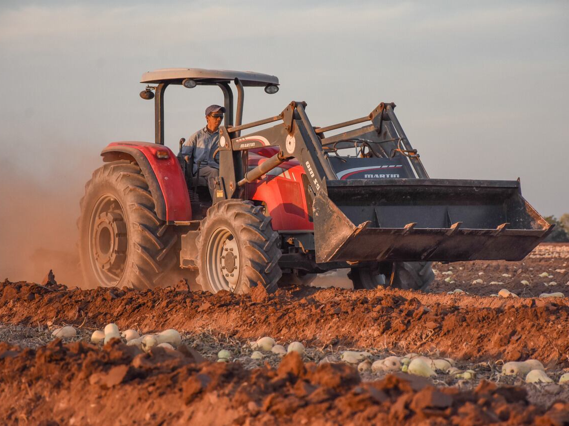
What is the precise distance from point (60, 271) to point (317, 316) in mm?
10889

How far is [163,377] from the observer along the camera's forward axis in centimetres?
762

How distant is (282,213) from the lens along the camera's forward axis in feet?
55.5

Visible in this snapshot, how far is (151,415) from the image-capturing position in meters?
7.20

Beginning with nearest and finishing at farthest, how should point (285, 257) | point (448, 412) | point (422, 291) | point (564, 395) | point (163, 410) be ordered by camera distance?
1. point (448, 412)
2. point (163, 410)
3. point (564, 395)
4. point (285, 257)
5. point (422, 291)

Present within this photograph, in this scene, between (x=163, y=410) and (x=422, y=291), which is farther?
(x=422, y=291)

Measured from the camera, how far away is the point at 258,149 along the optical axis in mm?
19158

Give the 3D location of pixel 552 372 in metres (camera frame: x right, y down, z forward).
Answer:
(1.77, 1.06, 10.13)

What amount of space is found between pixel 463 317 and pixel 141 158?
7.03 m

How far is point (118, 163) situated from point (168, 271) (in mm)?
1690

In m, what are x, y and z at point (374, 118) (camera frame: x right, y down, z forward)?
(1.04, -1.10, 17.70)

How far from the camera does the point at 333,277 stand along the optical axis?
828 inches

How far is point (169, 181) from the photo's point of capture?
17.7m

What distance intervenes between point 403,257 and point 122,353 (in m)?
6.95

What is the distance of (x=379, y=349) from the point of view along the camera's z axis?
11.4m

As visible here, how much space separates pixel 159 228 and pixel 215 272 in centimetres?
165

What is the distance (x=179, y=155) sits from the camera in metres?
18.9

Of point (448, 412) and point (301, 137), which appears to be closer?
point (448, 412)

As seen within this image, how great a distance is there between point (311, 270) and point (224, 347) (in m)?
5.28

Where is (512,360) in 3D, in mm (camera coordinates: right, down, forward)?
(1611, 1042, 10807)

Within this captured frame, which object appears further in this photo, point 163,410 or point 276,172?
point 276,172

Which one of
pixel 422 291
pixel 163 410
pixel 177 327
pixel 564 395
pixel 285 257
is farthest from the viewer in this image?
pixel 422 291

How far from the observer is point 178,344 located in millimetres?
11706
